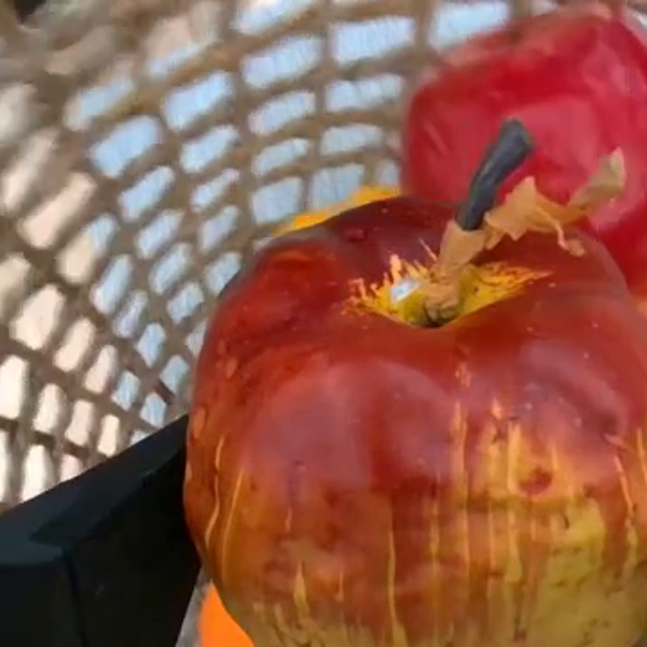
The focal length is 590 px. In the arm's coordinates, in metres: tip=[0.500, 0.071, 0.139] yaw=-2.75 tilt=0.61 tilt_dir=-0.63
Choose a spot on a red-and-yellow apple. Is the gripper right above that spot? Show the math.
Red-and-yellow apple: at (443, 448)
Spot straight below the gripper: (422, 427)
Offset right in the image ≈ 0.014 m
Offset up in the image ≈ -0.002 m
Image right, in the arm's axes = (cos(yaw), sin(yaw)) = (cos(-2.75), sin(-2.75)) = (-0.924, -0.382)
Image up, in the arm's axes = (-sin(yaw), cos(yaw)) = (0.382, -0.924)
Move = offset right × image right + offset up × image up = 0.014 × (-0.924, -0.382) + (-0.002) × (0.382, -0.924) = (-0.014, -0.004) m
Target = tip + move = (0.500, 0.071) + (-0.014, -0.004) = (0.486, 0.067) m
Distance to move = √((-0.014)² + (-0.004)²) = 0.015 m
Lined up (within 0.02 m)? 0.015 < 0.02, so yes
